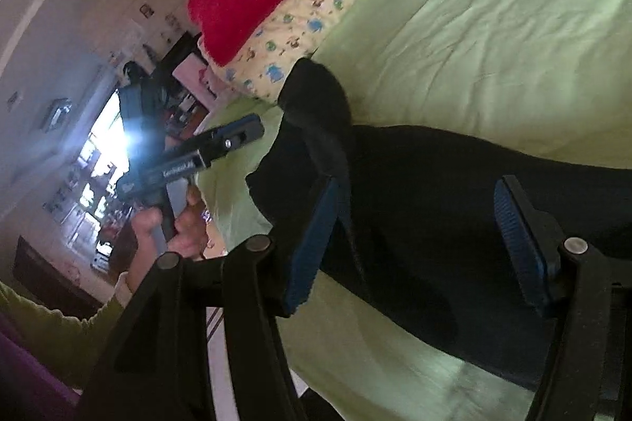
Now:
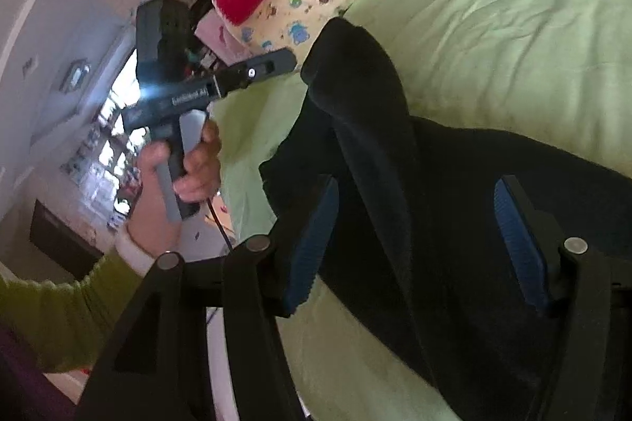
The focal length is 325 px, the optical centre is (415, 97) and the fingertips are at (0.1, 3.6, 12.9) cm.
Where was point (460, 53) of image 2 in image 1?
[393, 80]
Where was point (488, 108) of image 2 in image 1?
[409, 116]
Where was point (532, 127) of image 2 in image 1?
[436, 122]
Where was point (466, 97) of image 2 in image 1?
[396, 110]
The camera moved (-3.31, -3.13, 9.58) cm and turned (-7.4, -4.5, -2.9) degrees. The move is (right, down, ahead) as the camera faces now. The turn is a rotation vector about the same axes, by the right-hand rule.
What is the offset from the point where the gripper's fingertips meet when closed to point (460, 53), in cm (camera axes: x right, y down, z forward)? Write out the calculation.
Same point in image 1: (393, 80)
Lens distortion: small
Without the rotation = (393, 80) rotated by (7.4, 4.5, 2.9) degrees = (420, 37)
Shift in x = 420 - 460 = -40 px
Pixels from centre = 420 - 415 = 5 px
Depth = (focal length * move right - pixels from centre * move ahead) / shift = (325 * (-3.31) - 5 * 9.58) / (-40) = (-1075.75 - 47.9) / (-40) = -1123.65 / (-40) = 28.1 cm
Right of the camera = (x - centre x) * depth / focal length = (460 - 415) * 28.1 / 325 = 3.9 cm
Down from the camera = (y - centre y) * depth / focal length = (53 - 97) * 28.1 / 325 = -3.8 cm
From the fingertips = (right, down, depth) - fingertips = (3.9, -3.8, 28.1) - (0.1, 3.6, 12.9) = (3.8, -7.4, 15.2) cm
Between the fingers? no
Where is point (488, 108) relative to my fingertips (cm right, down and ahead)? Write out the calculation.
Same point in image 1: (409, 116)
Lens distortion: small
Without the rotation = (409, 116) rotated by (7.4, 4.5, 2.9) degrees = (435, 74)
Shift in x = 435 - 488 = -53 px
Pixels from centre = 435 - 415 = 20 px
Depth = (focal length * move right - pixels from centre * move ahead) / shift = (325 * (-3.31) - 20 * 9.58) / (-53) = (-1075.75 - 191.6) / (-53) = -1267.35 / (-53) = 23.9 cm
Right of the camera = (x - centre x) * depth / focal length = (488 - 415) * 23.9 / 325 = 5.4 cm
Down from the camera = (y - centre y) * depth / focal length = (108 - 97) * 23.9 / 325 = 0.8 cm
From the fingertips = (right, down, depth) - fingertips = (5.4, 0.8, 23.9) - (0.1, 3.6, 12.9) = (5.3, -2.8, 11.0) cm
Between the fingers? no
